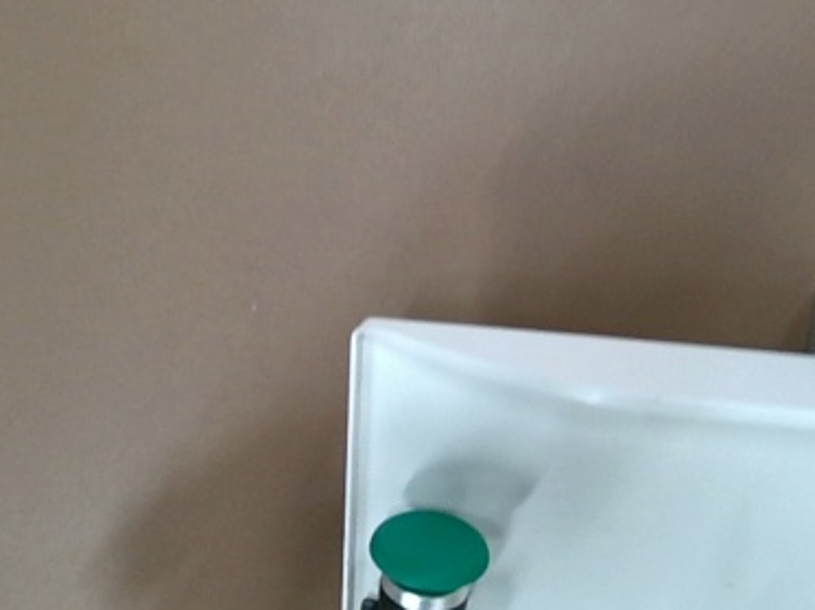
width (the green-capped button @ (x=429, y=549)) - 3.8 cm
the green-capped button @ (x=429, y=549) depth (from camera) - 27.2 cm
